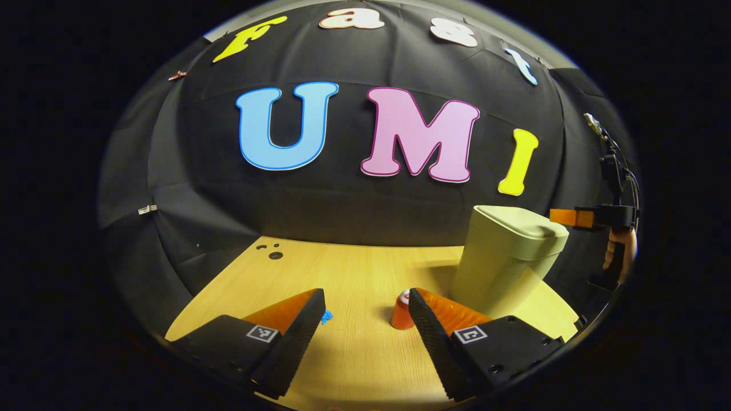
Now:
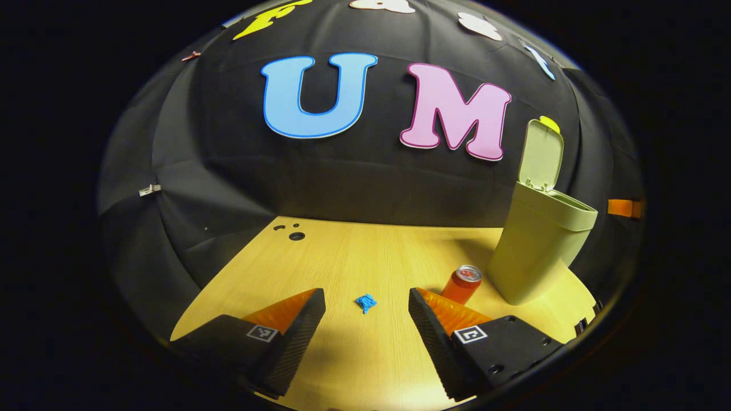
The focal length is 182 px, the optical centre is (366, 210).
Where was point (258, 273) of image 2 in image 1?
[241, 287]
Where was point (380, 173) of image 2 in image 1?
[346, 200]
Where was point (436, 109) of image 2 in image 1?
[396, 136]
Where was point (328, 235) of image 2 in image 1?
[303, 255]
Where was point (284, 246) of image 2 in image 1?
[264, 264]
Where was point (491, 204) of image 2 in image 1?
[460, 224]
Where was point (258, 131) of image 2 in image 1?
[238, 160]
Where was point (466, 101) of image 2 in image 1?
[427, 124]
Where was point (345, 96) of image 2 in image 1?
[309, 128]
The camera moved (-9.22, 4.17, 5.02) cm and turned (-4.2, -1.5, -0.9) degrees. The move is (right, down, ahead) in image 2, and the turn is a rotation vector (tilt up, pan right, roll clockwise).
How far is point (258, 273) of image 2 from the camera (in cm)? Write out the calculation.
Match in image 1: (241, 287)
Lens distortion: too large to triangulate
Depth by eye ≈ 37.2 cm
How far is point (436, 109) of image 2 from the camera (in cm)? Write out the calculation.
Match in image 1: (396, 136)
Lens distortion: too large to triangulate
Depth by eye ≈ 41.0 cm
